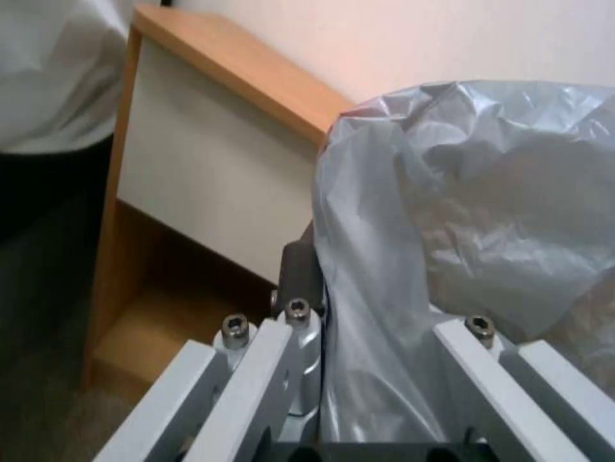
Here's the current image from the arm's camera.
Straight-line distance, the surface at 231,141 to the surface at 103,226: 190 mm.
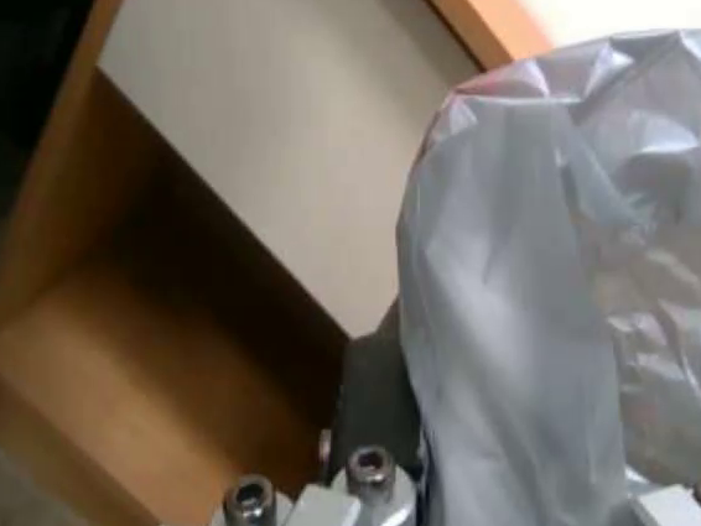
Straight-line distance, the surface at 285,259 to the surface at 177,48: 108 mm.
